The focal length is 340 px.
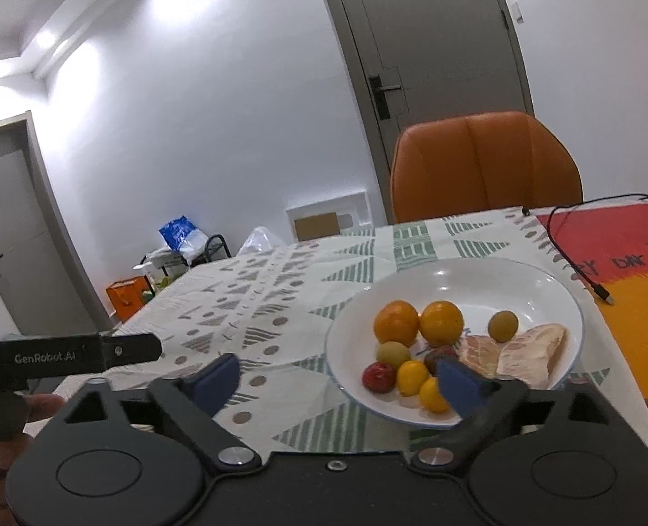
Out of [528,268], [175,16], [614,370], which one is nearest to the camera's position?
[614,370]

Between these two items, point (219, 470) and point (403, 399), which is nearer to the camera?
point (219, 470)

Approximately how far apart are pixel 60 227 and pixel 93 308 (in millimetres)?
742

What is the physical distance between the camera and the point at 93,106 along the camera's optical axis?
6.179 ft

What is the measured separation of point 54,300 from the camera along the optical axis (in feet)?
6.90

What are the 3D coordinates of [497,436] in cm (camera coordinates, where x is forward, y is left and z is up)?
(6.3, -3.9, -3.9)

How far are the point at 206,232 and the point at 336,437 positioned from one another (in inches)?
81.63

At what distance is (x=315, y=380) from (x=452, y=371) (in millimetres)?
197

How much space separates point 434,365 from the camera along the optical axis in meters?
0.23

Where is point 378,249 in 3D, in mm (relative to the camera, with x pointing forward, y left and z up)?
(495, -80, 20)

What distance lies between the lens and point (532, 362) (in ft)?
0.59

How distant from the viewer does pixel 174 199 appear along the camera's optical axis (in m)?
2.07

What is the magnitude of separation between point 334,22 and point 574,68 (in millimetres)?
1159

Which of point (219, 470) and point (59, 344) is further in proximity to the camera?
point (59, 344)

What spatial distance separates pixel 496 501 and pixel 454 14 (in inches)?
74.14

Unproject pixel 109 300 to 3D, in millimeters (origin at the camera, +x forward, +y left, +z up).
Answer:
(2537, 1878, -310)

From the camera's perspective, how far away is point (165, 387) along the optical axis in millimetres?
81

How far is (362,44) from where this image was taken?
145.3 centimetres

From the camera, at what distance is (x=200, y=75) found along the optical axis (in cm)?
168.2

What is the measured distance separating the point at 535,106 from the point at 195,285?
1.71 m

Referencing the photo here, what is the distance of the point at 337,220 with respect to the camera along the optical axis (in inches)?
72.94

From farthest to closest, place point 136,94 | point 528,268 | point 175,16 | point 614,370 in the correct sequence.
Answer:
point 136,94
point 175,16
point 528,268
point 614,370

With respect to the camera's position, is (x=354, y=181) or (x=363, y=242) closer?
(x=363, y=242)
